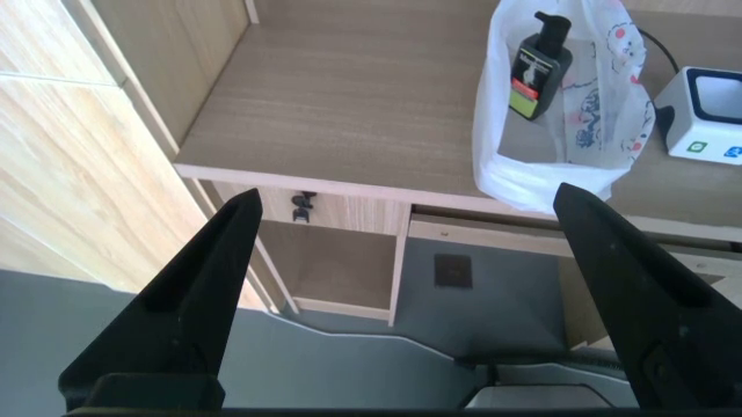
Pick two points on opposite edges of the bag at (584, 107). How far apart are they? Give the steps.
True size ≈ 19.3 cm
Edge pixels: (475, 107), (653, 107)
Apparent size = 653 − 475 = 178 px
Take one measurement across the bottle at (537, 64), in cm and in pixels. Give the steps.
True size ≈ 6.0 cm
Edge pixels: (517, 54), (562, 76)
Apparent size = √((562 − 517)² + (76 − 54)²) = 50 px
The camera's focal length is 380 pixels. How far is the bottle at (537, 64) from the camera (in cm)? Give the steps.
Distance from the camera = focal length × true size ÷ apparent size = 380 × 6.0 ÷ 50 = 45.6 cm
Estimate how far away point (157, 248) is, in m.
0.74
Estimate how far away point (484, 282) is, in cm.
111.9
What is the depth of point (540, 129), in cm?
51.0
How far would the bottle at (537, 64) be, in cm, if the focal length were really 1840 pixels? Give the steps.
Distance from the camera = focal length × true size ÷ apparent size = 1840 × 6.0 ÷ 50 = 220.8 cm
